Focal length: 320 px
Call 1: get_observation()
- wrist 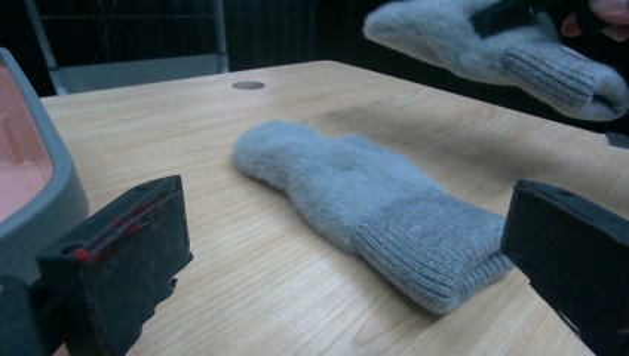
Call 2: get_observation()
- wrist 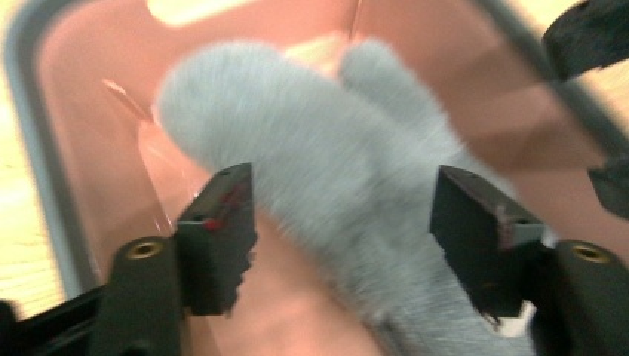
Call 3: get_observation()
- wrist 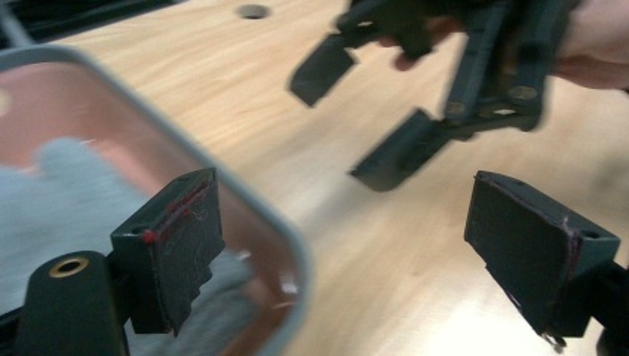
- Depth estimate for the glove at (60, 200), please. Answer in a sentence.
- It's about 17.6 cm away.
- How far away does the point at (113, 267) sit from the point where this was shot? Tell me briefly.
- Looks like 6.6 cm.
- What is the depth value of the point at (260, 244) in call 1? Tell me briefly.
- Somewhere near 19.5 cm.
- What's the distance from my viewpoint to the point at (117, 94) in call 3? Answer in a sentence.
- I'd estimate 21.7 cm.
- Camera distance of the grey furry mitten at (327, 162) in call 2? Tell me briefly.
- About 10.4 cm.
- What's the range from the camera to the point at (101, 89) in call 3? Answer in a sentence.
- It's 23.4 cm away.
